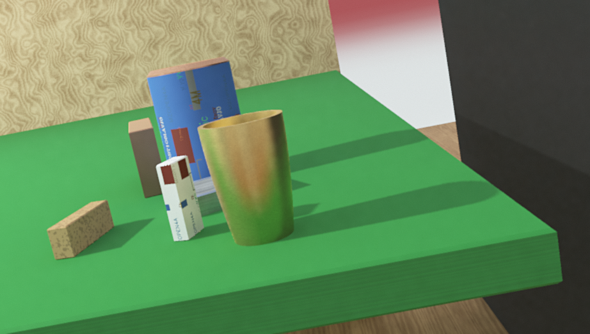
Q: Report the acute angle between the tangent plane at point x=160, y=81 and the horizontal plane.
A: 90 deg
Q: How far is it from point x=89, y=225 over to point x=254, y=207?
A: 15.1 centimetres
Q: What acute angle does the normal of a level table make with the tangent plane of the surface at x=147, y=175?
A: 0 deg
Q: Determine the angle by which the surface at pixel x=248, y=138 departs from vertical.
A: 1 deg
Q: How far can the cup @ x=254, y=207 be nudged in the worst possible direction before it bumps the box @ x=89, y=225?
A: 11.2 centimetres
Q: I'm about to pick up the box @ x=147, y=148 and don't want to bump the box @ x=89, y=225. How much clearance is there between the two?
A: 8.4 centimetres
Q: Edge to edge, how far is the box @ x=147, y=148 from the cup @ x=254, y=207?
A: 18.1 centimetres
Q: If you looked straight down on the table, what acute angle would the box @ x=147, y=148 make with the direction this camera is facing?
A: 13 deg
